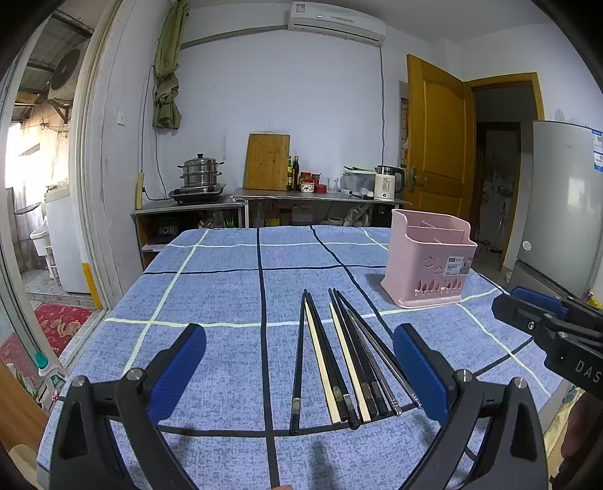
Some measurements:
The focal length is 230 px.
From this vantage point, how far off is the blue checked tablecloth at column 211, row 294 (feet)?
1.2 feet

Looking at this photo, what's the depth of the steamer pot at column 200, row 173 (feet)?
4.3 feet

What's the depth of the wooden door at column 437, row 140 in this frame (feet)?
4.6 feet

What's the distance to the kettle at column 388, row 183 from the camera position (feet)?
4.6 feet

Tell me: the pink utensil basket at column 430, row 260 or the metal counter at column 320, row 196, which is nearer the camera?
the pink utensil basket

depth check: the point at column 198, row 288 beyond the point at column 237, row 96?
no

